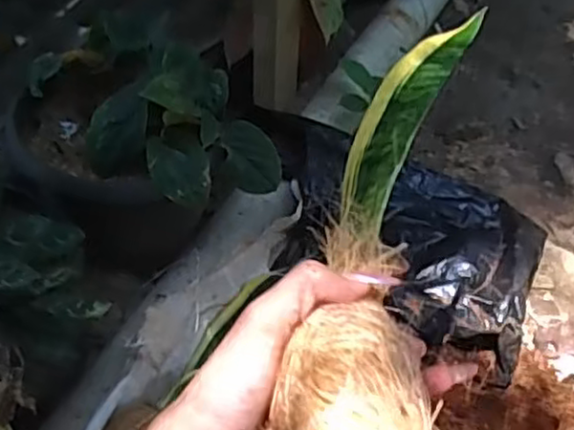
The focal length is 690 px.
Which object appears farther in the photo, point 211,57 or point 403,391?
point 211,57

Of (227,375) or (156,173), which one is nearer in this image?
(227,375)

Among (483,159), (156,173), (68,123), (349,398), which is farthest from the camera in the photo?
(483,159)

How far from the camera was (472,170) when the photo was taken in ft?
3.617

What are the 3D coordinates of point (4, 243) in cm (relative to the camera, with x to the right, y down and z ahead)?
(-24.0, 2.4, 57.1)

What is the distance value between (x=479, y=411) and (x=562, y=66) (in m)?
0.772

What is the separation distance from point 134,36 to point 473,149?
61.5 cm

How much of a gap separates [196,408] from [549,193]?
0.931 m

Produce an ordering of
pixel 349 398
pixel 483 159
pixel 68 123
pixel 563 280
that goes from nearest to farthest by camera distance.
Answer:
pixel 349 398
pixel 68 123
pixel 563 280
pixel 483 159

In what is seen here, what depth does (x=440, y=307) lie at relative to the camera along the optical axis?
0.861 meters

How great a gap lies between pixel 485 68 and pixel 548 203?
310 mm

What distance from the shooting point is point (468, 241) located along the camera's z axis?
94.8 centimetres

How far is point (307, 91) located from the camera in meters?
1.074

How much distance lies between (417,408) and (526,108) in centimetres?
105.0

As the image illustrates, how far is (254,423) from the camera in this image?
10.47 inches

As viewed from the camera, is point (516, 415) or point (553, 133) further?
point (553, 133)

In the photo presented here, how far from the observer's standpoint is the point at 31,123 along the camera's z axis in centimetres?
75.3

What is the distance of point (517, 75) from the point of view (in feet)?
4.156

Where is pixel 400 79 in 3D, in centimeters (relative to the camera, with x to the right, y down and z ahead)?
(7.0, -8.3, 44.1)

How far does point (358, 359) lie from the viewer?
9.85 inches

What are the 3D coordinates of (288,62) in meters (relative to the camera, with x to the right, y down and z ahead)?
(0.001, -0.211, 0.978)

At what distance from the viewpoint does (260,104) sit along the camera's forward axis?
972mm

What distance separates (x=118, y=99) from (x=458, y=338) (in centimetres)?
46.8
